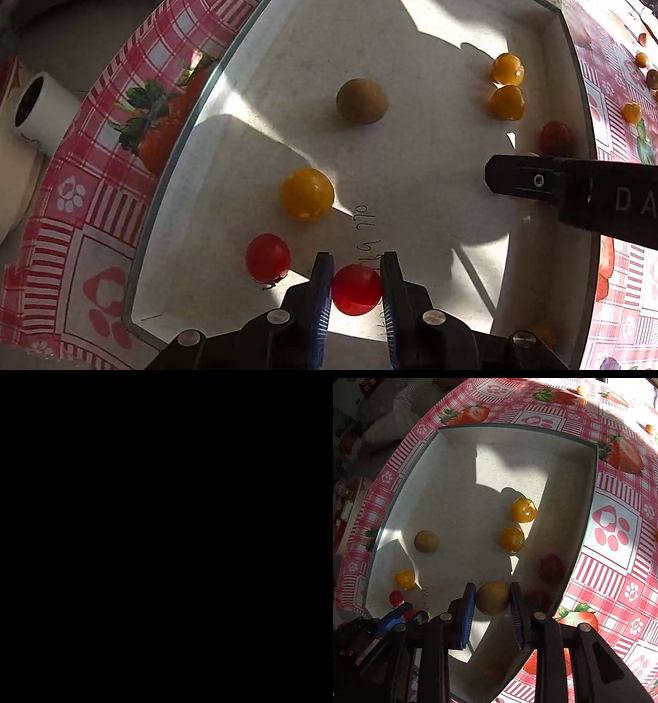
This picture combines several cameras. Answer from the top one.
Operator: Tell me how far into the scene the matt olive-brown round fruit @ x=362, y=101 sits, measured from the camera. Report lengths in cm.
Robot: About 13.5 cm.
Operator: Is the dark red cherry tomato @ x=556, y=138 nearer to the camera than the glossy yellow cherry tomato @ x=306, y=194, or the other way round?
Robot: That would be the glossy yellow cherry tomato.
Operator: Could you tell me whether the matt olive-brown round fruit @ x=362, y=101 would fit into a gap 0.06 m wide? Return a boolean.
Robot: true
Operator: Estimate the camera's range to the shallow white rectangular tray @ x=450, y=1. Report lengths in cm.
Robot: The shallow white rectangular tray @ x=450, y=1 sits about 19.9 cm away.
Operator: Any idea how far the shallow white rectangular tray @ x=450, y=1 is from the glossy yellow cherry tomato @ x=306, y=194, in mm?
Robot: 198 mm or so.
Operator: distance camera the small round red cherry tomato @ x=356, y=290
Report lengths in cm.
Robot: Depth: 10.9 cm.
